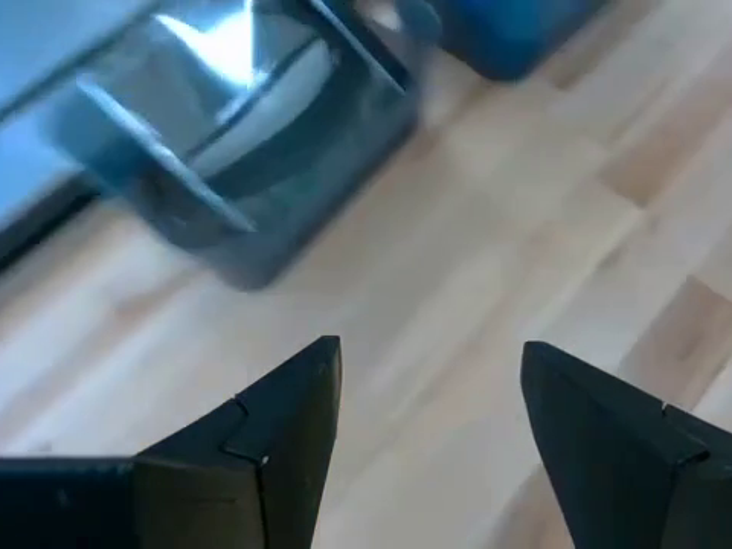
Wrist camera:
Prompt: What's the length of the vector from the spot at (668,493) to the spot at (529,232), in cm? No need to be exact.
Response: 26 cm

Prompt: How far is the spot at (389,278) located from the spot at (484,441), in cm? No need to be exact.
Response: 11 cm

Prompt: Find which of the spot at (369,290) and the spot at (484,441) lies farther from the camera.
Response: the spot at (369,290)

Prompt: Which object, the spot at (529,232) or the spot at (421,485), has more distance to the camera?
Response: the spot at (529,232)

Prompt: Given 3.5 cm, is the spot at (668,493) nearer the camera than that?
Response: no

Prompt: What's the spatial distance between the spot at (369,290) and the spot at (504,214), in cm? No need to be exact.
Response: 10 cm

